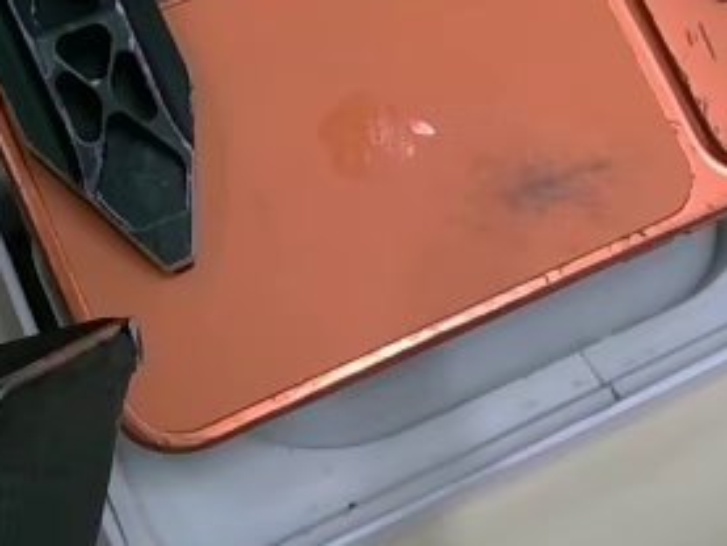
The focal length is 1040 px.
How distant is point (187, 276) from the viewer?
187 millimetres

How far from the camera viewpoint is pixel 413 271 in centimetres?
19.5

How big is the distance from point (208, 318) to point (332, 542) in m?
0.05

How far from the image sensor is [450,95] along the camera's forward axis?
0.20 m

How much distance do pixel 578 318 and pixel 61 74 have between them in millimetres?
116

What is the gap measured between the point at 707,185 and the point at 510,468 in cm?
7.1

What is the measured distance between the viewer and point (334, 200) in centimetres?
19.4

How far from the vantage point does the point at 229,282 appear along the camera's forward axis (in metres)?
0.19

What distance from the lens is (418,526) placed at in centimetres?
20.1

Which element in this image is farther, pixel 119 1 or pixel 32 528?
pixel 119 1

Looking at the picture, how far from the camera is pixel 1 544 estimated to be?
72 millimetres

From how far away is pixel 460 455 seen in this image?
20.7 cm

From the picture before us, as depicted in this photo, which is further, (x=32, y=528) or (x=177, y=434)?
(x=177, y=434)

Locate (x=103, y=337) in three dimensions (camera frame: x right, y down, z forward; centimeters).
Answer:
(-2.4, 0.6, 9.6)

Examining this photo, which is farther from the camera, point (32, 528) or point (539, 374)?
point (539, 374)

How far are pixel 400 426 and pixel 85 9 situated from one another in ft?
0.32

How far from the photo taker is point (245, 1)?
0.651ft

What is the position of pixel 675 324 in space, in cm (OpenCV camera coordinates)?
(6.9, 1.1, 22.5)

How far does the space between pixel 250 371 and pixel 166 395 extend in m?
0.01

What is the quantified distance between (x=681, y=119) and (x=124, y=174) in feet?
0.37

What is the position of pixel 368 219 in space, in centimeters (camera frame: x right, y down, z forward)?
(0.1, -1.0, 19.5)
